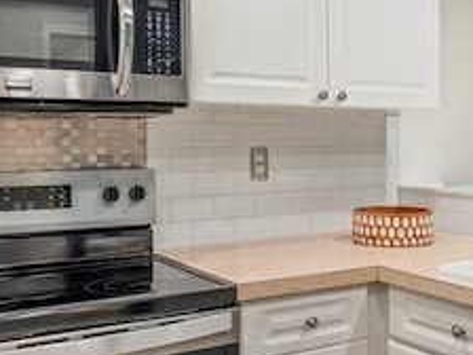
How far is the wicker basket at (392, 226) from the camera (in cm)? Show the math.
Edge pixels: (351, 226), (434, 226)
Actual size ~ 26.3 cm
Size in the image = 434 - 351 = 83 px
Focal length ~ 690 px
Distance from the camera = focal length * actual size / size in the image = 690 * 26.3 / 83 = 218.6 cm
